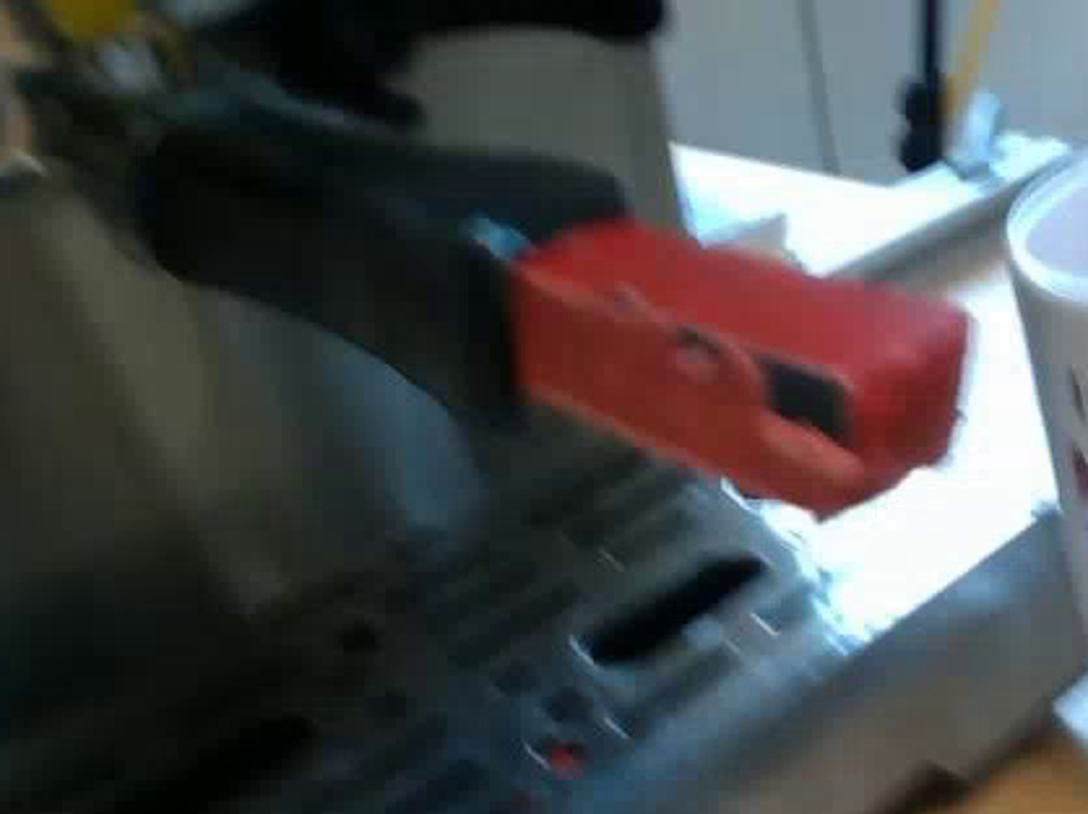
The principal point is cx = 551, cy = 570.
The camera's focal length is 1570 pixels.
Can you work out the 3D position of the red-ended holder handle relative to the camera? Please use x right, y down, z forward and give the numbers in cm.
(2.3, -1.7, 14.6)

